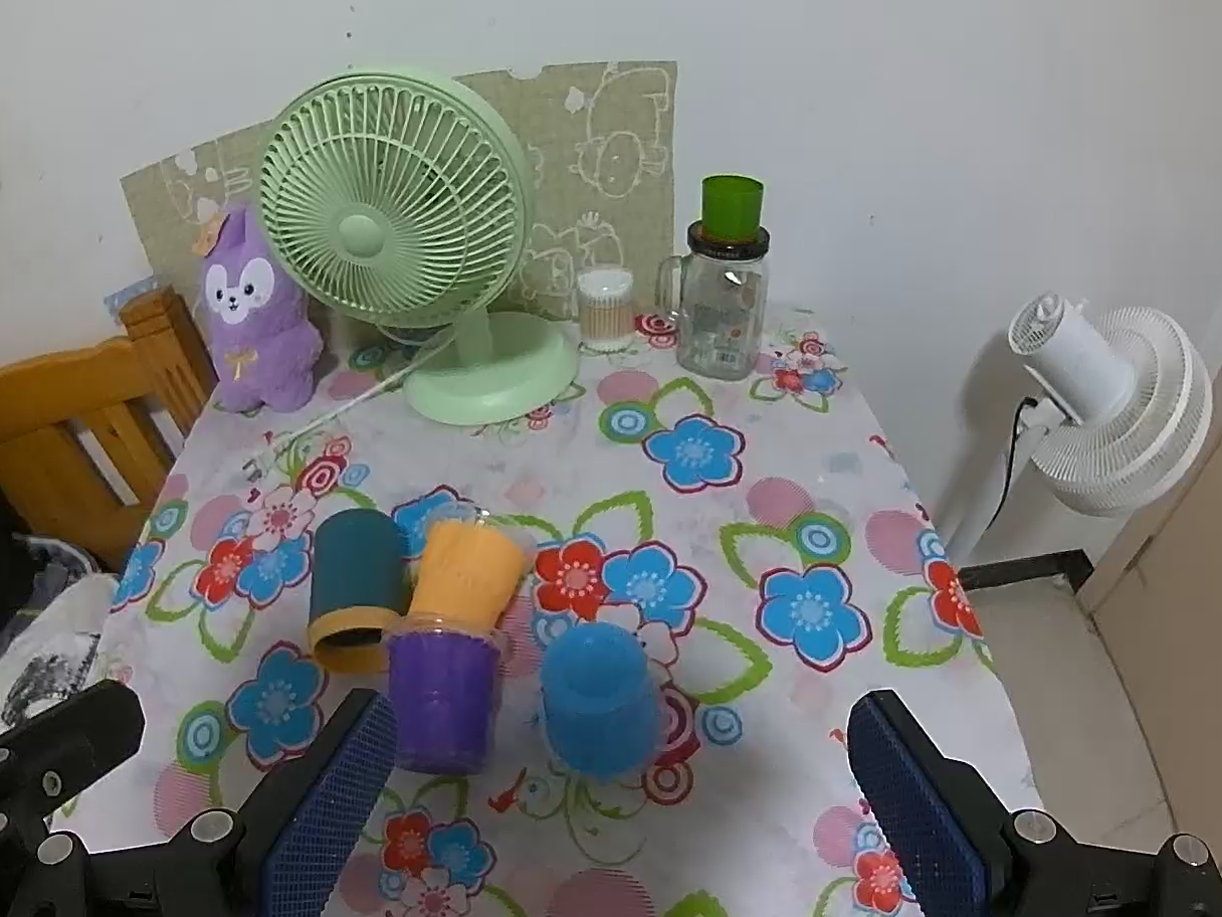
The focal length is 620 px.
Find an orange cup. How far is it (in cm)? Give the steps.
Pixel: (465, 574)
Edge pixels: (417, 567), (514, 595)
Span in the image = sqrt((514 - 417)**2 + (595 - 567)**2) = 101 px
Actual span ~ 6.3 cm
Depth = focal length * actual span / span in the image = 620 * 6.3 / 101 = 38.7 cm
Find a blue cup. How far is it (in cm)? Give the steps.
Pixel: (600, 699)
Edge pixels: (542, 710), (657, 692)
Span in the image = sqrt((657 - 542)**2 + (710 - 692)**2) = 116 px
Actual span ~ 5.8 cm
Depth = focal length * actual span / span in the image = 620 * 5.8 / 116 = 31.0 cm
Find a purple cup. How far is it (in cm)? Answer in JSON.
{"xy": [439, 699], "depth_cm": 31.3}
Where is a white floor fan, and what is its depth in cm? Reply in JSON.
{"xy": [1106, 409], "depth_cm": 55.2}
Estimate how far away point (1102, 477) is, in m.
0.55
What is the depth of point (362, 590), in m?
0.36
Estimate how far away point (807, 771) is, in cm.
33.5
